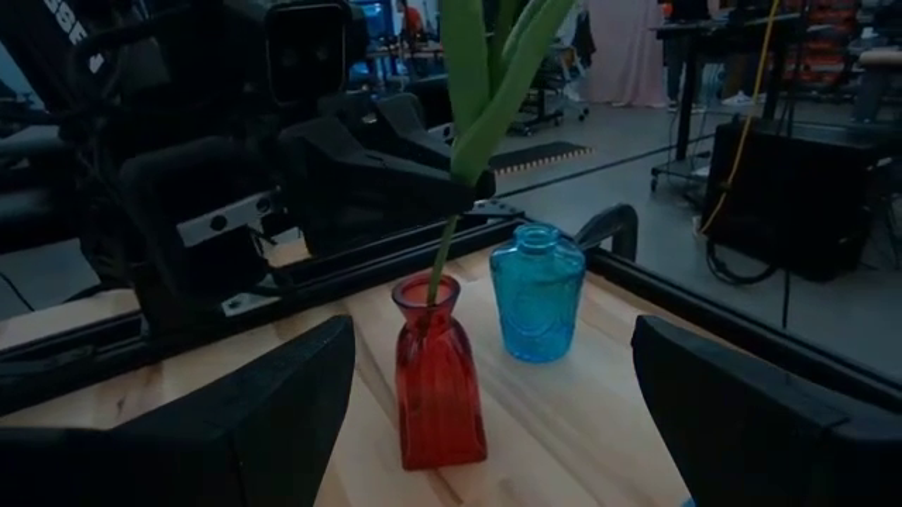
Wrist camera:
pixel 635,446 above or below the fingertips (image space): below
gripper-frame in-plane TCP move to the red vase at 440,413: left by 1.9 centimetres, then down by 11.9 centimetres
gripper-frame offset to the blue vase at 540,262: right by 4.8 centimetres, then down by 6.1 centimetres, then forward by 20.2 centimetres
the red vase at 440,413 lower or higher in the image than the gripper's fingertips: lower
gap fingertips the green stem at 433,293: 12.8 centimetres
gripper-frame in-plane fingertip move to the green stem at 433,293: left by 2.2 centimetres, then down by 4.5 centimetres
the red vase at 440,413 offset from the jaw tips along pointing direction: 11.5 centimetres
